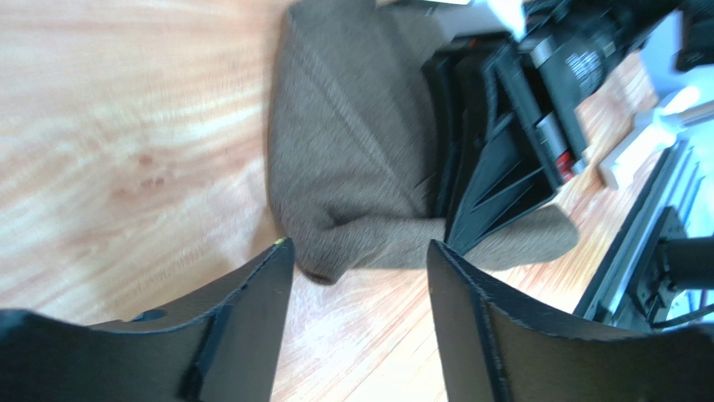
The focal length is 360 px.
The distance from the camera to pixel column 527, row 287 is 31.0 centimetres.
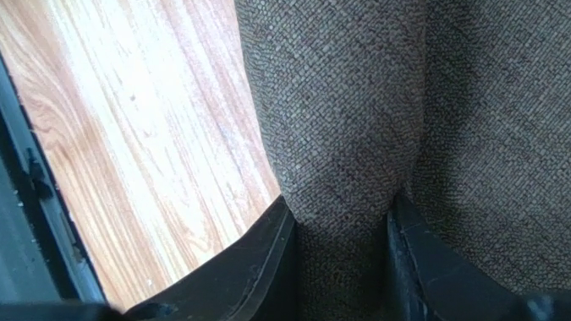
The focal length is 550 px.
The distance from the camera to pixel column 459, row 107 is 13.1 centimetres.
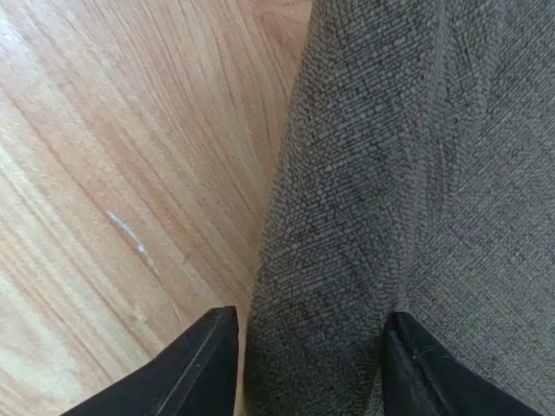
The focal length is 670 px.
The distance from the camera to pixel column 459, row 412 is 8.6 centimetres.
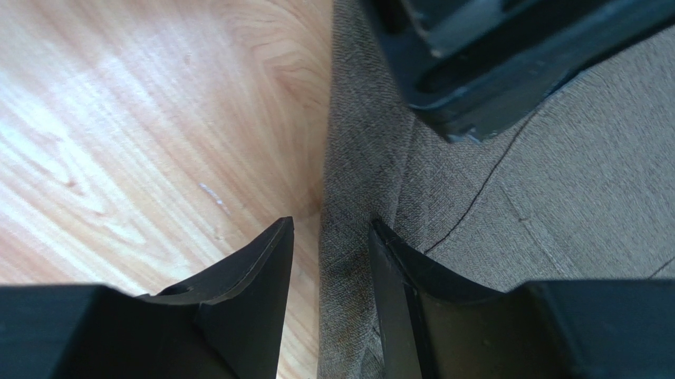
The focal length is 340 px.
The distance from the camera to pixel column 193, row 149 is 13.8 centimetres.
